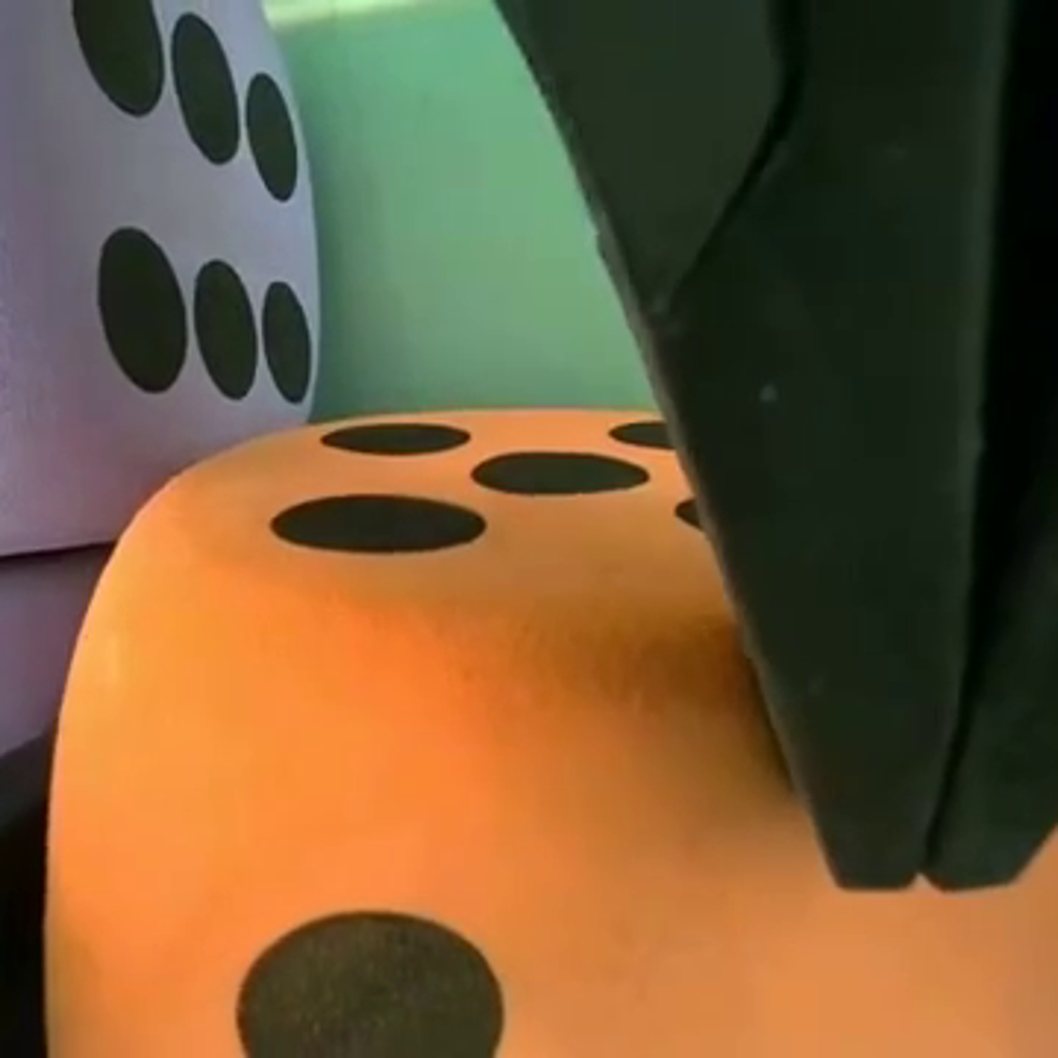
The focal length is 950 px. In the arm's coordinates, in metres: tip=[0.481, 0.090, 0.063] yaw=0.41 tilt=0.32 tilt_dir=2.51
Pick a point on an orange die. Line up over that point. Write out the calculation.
Orange die: at (471, 739)
Spot straight below the gripper: (536, 704)
Error right in the image ≈ -0.001 m
Error up in the image ≈ 0.009 m (as if seen from straight overhead; perspective puts the point's pixel below the landing spot)
Image right, in the arm's axes = (cos(yaw), sin(yaw)) = (cos(0.41), sin(0.41)) = (0.917, 0.399)
Image up, in the arm's axes = (-sin(yaw), cos(yaw)) = (-0.399, 0.917)
Move = error right × image right + error up × image up = -0.001 × (0.917, 0.399) + 0.009 × (-0.399, 0.917) = (-0.005, 0.008) m
Goal = tip + move = (0.481, 0.090) + (-0.005, 0.008) = (0.476, 0.098) m
Distance to move = √((-0.005)² + 0.008²) = 0.009 m
Lined up to begin with (within 0.02 m)? 0.009 < 0.02, so yes
